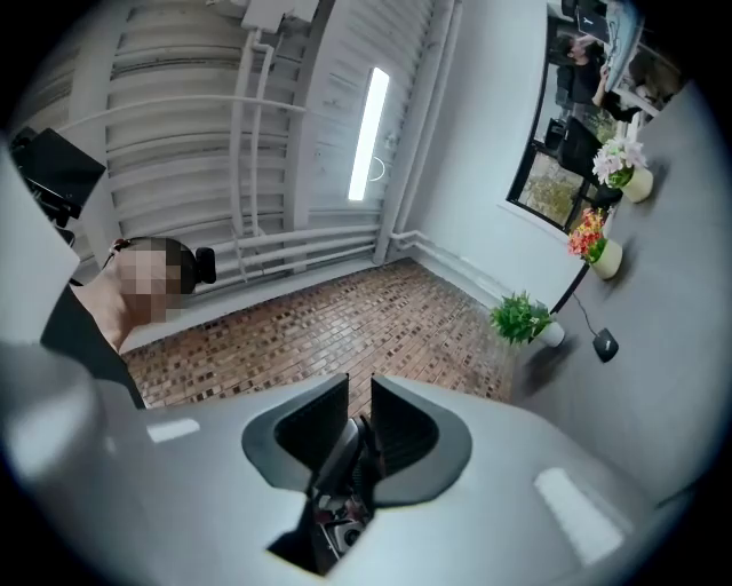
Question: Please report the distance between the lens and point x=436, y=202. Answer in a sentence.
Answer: Point x=436, y=202 sits about 2.33m away.

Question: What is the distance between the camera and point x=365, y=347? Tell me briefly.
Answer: Around 1.37m.

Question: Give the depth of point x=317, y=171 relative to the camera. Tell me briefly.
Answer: 1.66m or so.

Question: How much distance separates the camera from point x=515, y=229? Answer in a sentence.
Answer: It's roughly 1.71m from the lens.

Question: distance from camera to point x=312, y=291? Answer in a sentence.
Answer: It's roughly 1.76m from the lens.

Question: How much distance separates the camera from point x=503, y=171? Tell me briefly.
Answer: Depth: 1.57m.

